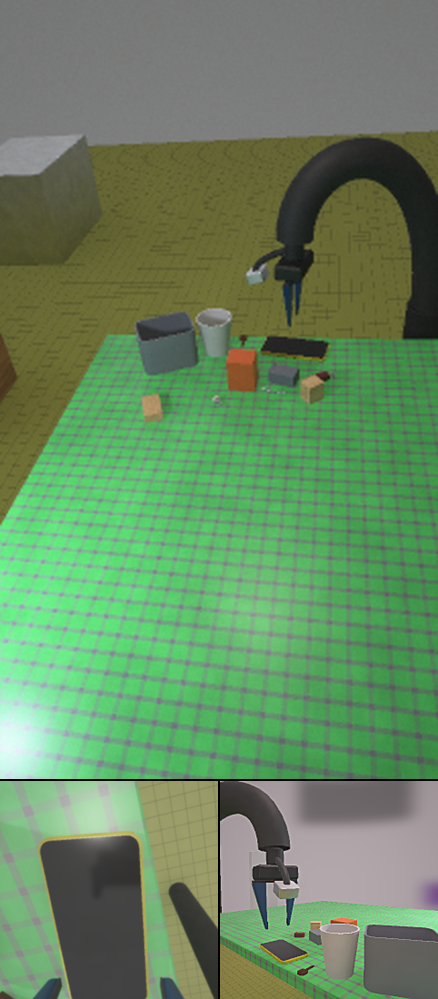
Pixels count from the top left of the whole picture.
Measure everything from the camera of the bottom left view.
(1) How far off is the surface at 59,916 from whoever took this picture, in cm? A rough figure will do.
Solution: The camera is 16 cm from the surface at 59,916.
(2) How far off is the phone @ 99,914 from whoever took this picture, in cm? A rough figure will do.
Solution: The camera is 15 cm from the phone @ 99,914.
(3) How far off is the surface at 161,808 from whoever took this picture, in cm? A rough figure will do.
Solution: The camera is 84 cm from the surface at 161,808.
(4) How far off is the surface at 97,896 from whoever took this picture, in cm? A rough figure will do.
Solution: The camera is 15 cm from the surface at 97,896.
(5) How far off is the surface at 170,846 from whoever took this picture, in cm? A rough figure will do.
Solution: The camera is 88 cm from the surface at 170,846.
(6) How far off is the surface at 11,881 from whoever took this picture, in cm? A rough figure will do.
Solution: The camera is 16 cm from the surface at 11,881.
